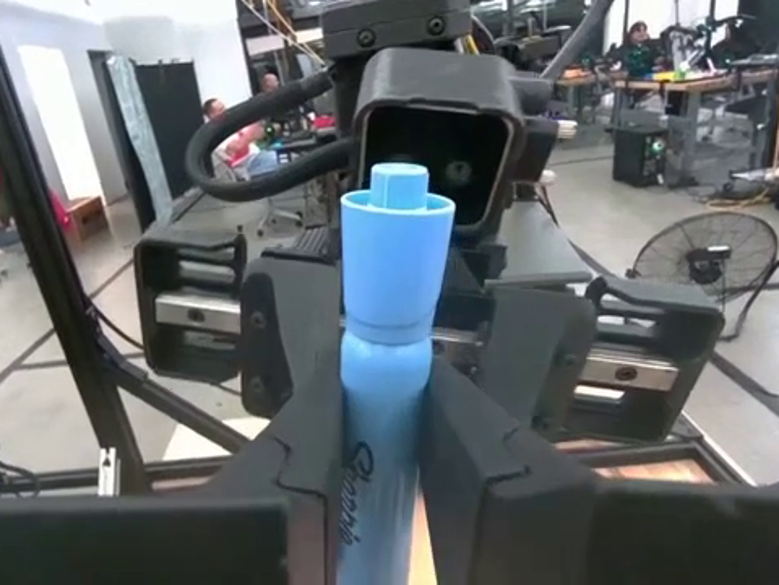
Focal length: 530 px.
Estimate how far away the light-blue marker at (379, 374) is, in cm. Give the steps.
True size ~ 1.6 cm
Opposite edges: (339, 374), (429, 375)
Size in pixels = sqrt((429 - 339)**2 + (375 - 374)**2) = 90 px
Distance = focal length * true size / size in pixels = 530 * 1.6 / 90 = 9.4 cm
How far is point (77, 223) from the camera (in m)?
5.167
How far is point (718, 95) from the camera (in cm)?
433.3
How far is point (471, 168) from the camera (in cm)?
16.1
